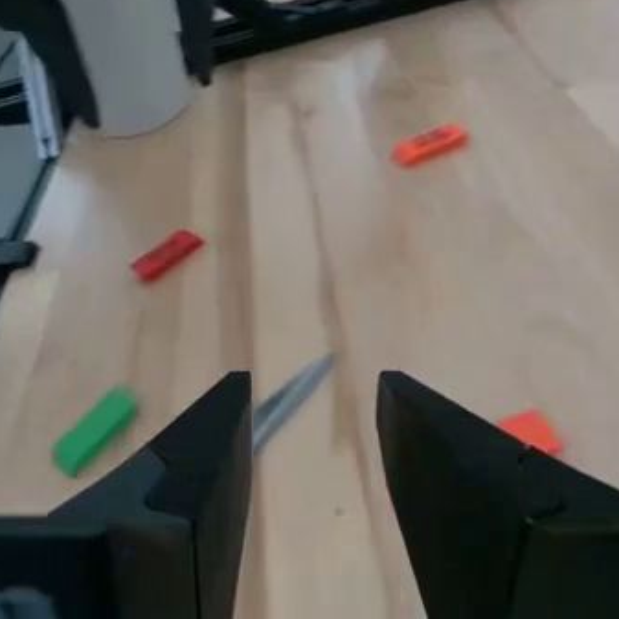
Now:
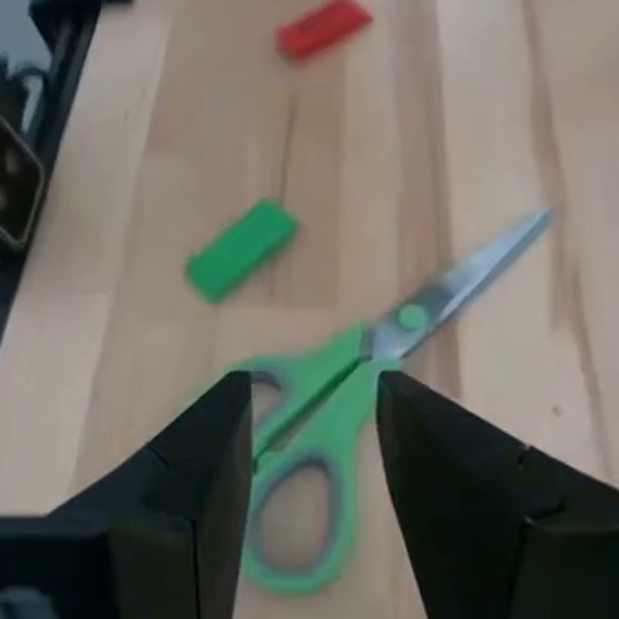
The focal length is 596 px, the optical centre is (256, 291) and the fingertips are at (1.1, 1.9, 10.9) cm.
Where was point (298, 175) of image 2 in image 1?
[143, 365]
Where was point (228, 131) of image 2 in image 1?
[94, 342]
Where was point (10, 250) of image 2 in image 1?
out of view
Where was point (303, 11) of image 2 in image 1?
[153, 246]
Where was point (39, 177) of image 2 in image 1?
out of view
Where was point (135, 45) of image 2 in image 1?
[32, 293]
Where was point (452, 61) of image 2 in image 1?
[261, 260]
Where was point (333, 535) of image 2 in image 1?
out of view
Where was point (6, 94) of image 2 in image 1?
out of view
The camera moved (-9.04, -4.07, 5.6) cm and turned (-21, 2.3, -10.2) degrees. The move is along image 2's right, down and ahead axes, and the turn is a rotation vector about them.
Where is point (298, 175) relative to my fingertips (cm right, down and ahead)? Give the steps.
Same point in image 1: (143, 365)
Lens distortion: small
Without the rotation = (143, 365) rotated by (21, -2.3, 10.2) degrees = (123, 119)
Parallax in x = 123 - 298 = -175 px
Pixels from centre = 123 - 256 = -133 px
Depth = (focal length * move right - pixels from centre * move ahead) / parallax = (596 * (-9.04) - (-133) * 5.6) / (-175) = (-5387.84 - (-744.8)) / (-175) = -4643.04 / (-175) = 26.5 cm
Right of the camera = (x - centre x) * depth / focal length = (298 - 256) * 26.5 / 596 = 1.9 cm
Down from the camera = (y - centre y) * depth / focal length = (175 - 291) * 26.5 / 596 = -5.2 cm
From the fingertips = (right, down, depth) - fingertips = (1.9, -5.2, 26.5) - (1.1, 1.9, 10.9) = (0.8, -7.1, 15.6) cm
Would closing now pinch that exact spot? no
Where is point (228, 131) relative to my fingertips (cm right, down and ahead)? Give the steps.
Same point in image 1: (94, 342)
Lens distortion: small
Without the rotation = (94, 342) rotated by (21, -2.3, 10.2) degrees = (73, 85)
Parallax in x = 73 - 228 = -155 px
Pixels from centre = 73 - 256 = -183 px
Depth = (focal length * move right - pixels from centre * move ahead) / parallax = (596 * (-9.04) - (-183) * 5.6) / (-155) = (-5387.84 - (-1024.8)) / (-155) = -4363.04 / (-155) = 28.1 cm
Right of the camera = (x - centre x) * depth / focal length = (228 - 256) * 28.1 / 596 = -1.3 cm
Down from the camera = (y - centre y) * depth / focal length = (131 - 291) * 28.1 / 596 = -7.5 cm
From the fingertips = (right, down, depth) - fingertips = (-1.3, -7.5, 28.1) - (1.1, 1.9, 10.9) = (-2.4, -9.4, 17.2) cm
Would closing now pinch that exact spot? no
